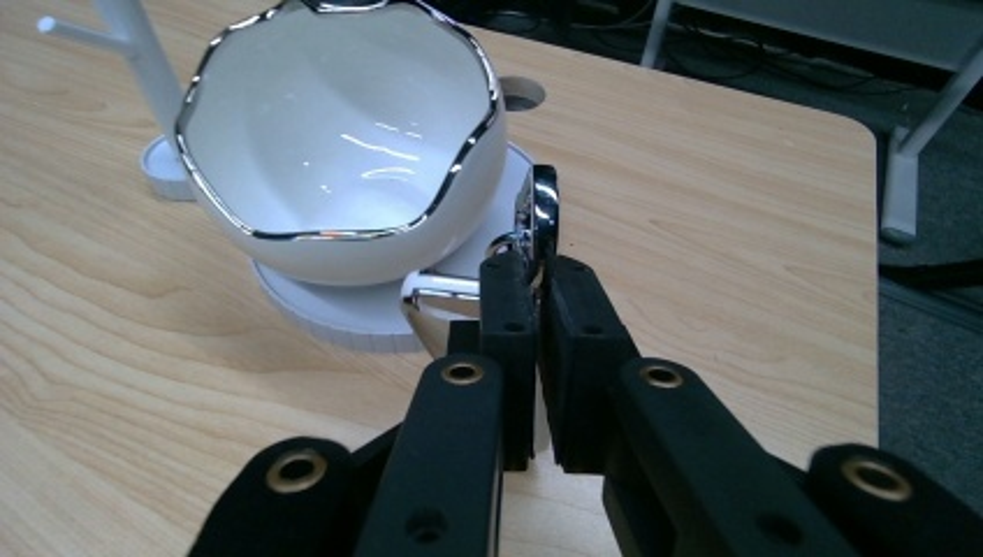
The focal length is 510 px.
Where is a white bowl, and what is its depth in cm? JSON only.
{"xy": [341, 145], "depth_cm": 26.6}
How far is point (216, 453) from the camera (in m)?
0.205
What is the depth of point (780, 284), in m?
0.263
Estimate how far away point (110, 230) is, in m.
0.284
